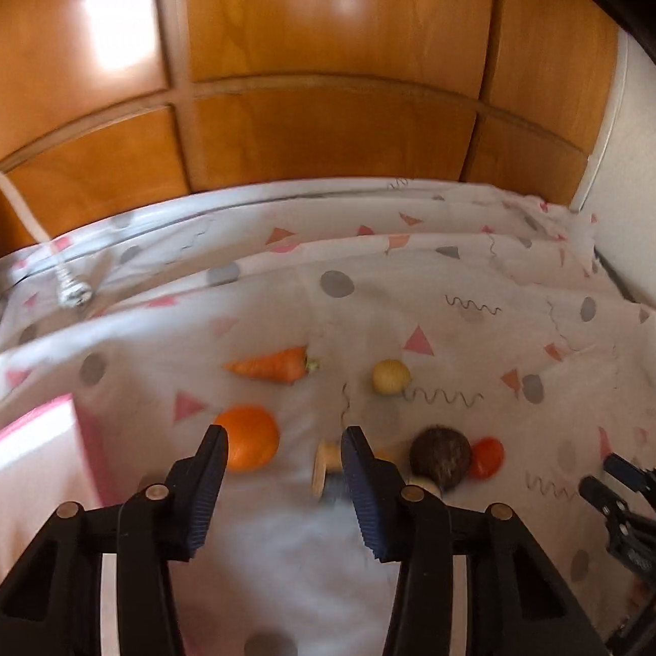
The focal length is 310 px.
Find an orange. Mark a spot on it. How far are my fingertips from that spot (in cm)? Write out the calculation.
Where the fingertips would meet: pixel (282, 431), depth ≈ 13.1 cm
Orange: pixel (253, 436), depth ≈ 16.0 cm
Forward = object depth - fingertip depth = 16.0 - 13.1 = 2.9 cm
Right of the fingertips ≈ -1.5 cm
Down from the fingertips ≈ 1.1 cm
Distance = sqrt(forward^2 + right^2 + down^2) = sqrt(2.9^2 + (-1.5)^2 + 1.1^2) = 3.4 cm
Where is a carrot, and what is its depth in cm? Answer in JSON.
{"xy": [289, 365], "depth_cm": 20.5}
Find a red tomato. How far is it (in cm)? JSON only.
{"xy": [488, 452], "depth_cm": 15.9}
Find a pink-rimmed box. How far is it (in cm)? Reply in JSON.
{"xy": [43, 454], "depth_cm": 17.4}
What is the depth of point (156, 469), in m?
0.178
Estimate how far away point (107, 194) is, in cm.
28.5
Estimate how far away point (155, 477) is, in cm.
17.4
